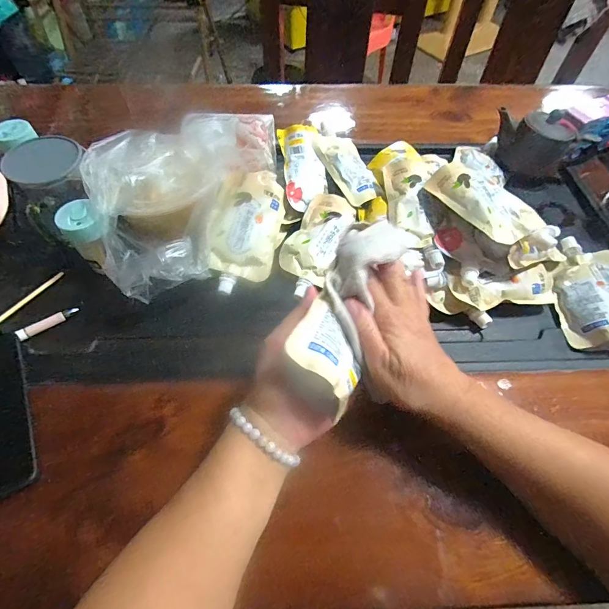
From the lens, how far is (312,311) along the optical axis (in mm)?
268

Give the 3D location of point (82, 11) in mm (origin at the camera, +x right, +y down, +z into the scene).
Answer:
(-1027, -1356, 1667)

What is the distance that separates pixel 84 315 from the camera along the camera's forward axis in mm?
417

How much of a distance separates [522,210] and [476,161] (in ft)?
0.58

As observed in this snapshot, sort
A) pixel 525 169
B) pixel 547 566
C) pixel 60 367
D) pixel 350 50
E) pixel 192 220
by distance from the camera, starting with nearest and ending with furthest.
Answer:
pixel 547 566 < pixel 60 367 < pixel 192 220 < pixel 525 169 < pixel 350 50

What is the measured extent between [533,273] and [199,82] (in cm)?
138.6

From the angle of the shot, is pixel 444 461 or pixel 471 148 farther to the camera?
pixel 471 148

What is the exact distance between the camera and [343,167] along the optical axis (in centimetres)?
48.0

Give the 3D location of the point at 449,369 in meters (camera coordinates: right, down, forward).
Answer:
(0.120, 0.054, 0.300)

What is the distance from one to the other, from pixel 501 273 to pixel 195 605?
41.8cm

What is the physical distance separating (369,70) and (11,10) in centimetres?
142.8

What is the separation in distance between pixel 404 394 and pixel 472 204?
0.24 m

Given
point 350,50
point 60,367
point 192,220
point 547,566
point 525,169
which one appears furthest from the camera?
point 350,50

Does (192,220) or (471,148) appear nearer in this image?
(192,220)

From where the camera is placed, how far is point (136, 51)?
1.87 m

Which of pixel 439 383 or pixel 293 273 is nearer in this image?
pixel 439 383

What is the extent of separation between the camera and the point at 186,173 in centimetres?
43.0

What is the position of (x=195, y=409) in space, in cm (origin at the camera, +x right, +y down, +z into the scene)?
(-10.0, 9.7, 33.0)

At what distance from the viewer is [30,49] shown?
1555 mm

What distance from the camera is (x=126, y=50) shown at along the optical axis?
189.0cm

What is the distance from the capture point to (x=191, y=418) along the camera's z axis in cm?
32.5

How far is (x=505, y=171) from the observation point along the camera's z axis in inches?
22.29

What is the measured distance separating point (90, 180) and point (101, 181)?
11 millimetres
